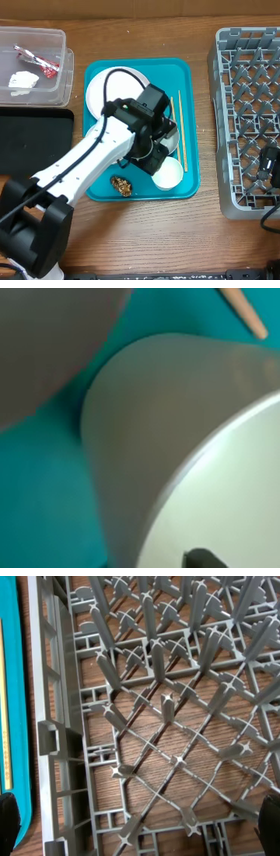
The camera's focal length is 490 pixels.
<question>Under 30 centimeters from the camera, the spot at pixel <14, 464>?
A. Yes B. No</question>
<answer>A</answer>
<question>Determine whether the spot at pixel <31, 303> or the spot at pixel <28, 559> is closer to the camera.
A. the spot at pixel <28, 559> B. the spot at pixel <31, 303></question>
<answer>B</answer>
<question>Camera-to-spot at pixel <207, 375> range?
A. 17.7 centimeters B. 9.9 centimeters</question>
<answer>B</answer>
